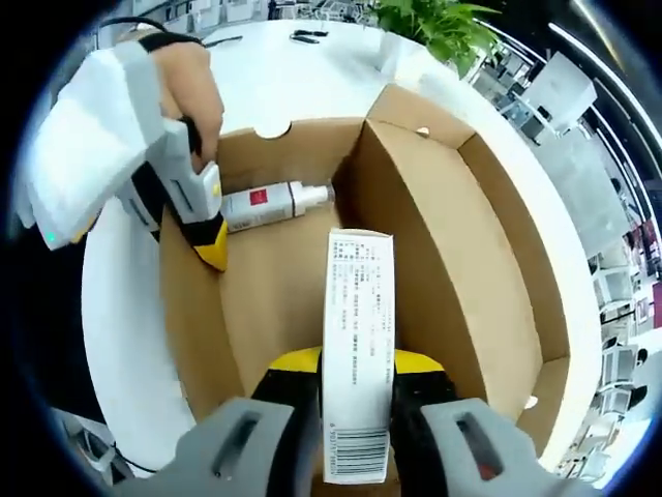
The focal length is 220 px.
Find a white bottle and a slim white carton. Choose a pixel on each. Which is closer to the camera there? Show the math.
White bottle: at (271, 204), depth ~ 18.1 cm
Slim white carton: at (357, 343), depth ~ 8.3 cm
Compare the depths: 8.3 < 18.1
Closer to the camera: slim white carton
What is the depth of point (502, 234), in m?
0.192
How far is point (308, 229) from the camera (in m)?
0.211
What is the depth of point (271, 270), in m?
0.189
